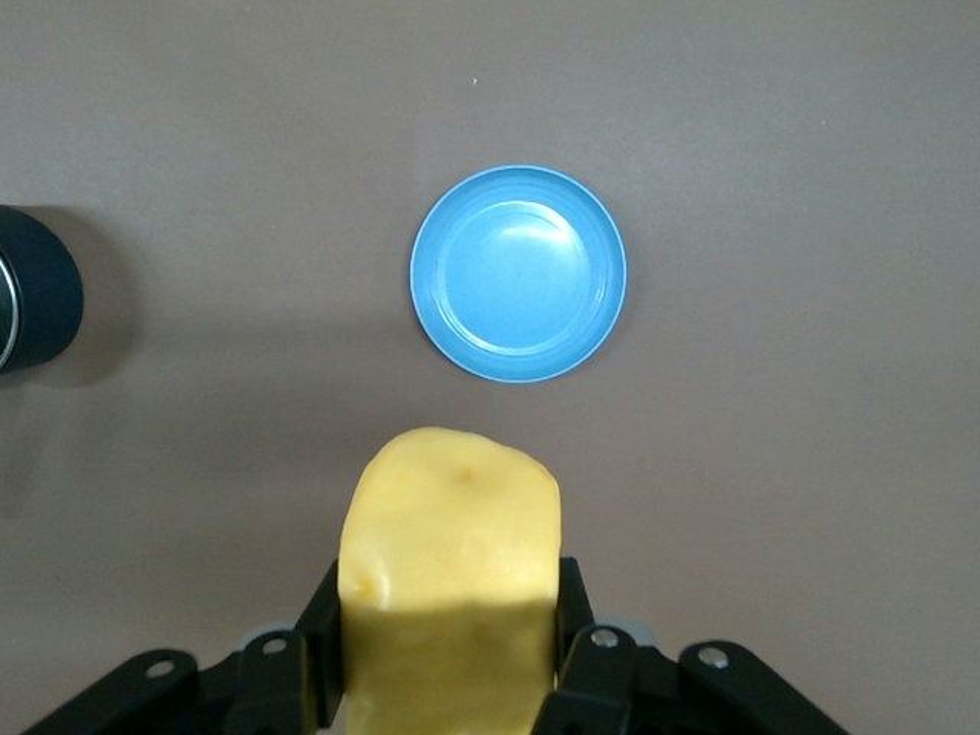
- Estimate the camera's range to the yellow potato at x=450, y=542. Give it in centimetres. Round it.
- The depth is 13cm.
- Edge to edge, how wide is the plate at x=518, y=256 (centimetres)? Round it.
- Approximately 20cm.
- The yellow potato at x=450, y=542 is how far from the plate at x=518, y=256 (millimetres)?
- Best guess: 450mm.
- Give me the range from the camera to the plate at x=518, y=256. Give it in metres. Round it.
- 0.55m or so.
